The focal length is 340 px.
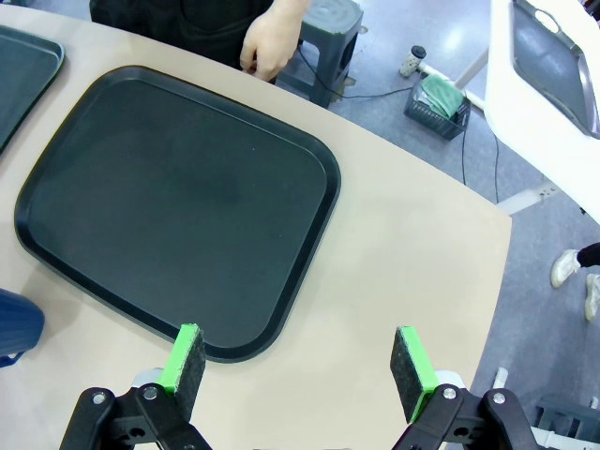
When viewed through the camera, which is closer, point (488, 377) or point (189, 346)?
point (189, 346)

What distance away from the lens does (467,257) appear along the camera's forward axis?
1.296 feet

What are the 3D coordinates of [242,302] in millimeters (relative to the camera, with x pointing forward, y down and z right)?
(333, 69, -59)

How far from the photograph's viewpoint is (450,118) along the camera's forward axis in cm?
146.7

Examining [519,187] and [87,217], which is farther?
[519,187]

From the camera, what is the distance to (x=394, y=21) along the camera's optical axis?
164.0 cm

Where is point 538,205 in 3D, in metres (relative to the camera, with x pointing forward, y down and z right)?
(1.505, -0.149, 1.280)

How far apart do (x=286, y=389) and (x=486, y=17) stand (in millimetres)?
2687

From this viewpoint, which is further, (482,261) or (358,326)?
(482,261)

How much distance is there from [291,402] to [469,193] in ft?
1.129

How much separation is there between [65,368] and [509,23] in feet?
3.297

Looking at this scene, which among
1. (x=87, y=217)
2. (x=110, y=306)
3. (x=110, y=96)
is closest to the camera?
(x=110, y=306)

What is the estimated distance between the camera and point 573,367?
52.04 inches

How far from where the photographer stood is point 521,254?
141.1 centimetres

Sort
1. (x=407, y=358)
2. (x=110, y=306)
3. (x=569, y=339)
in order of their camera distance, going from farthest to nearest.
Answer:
1. (x=569, y=339)
2. (x=110, y=306)
3. (x=407, y=358)

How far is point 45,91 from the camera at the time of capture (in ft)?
1.139

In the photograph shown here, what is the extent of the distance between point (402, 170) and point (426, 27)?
5.989 feet

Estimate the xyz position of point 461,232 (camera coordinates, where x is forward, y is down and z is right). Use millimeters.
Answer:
(402, -2, 207)

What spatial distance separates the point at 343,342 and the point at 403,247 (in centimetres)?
13.0

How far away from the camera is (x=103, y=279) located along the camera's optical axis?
312 millimetres

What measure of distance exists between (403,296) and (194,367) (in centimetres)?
29.8

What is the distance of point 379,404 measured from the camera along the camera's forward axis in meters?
0.335

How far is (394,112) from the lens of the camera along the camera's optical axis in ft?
4.866
